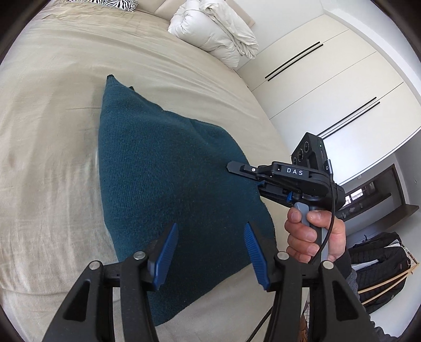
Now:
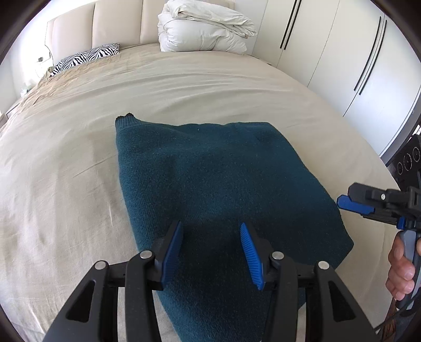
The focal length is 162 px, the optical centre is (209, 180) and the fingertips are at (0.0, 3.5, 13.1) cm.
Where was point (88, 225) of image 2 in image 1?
[71, 161]
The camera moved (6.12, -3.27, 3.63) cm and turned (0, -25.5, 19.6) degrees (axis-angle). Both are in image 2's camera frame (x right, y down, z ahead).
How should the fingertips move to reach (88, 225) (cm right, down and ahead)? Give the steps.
Same point in image 1: (71, 161)
Lens distortion: large, but it mostly cancels out here
Without the rotation = (71, 161) rotated by (0, 25.5, -19.6) degrees = (166, 192)
Shift in x = 166 - 88 = 78 px
Pixels from centre = 166 - 209 = -43 px
Depth = (focal length * move right - pixels from centre * move ahead) / shift = (162 * 6.12 - (-43) * 3.63) / 78 = (991.44 - (-156.09)) / 78 = 1147.53 / 78 = 14.7 cm
Right of the camera ~ -14.5 cm
Down from the camera ~ 5.4 cm
Offset = (right, down, depth) - fingertips = (-14.5, 5.4, 14.7) - (0.0, 3.5, 13.1) = (-14.5, 1.9, 1.6) cm
Between the fingers? no
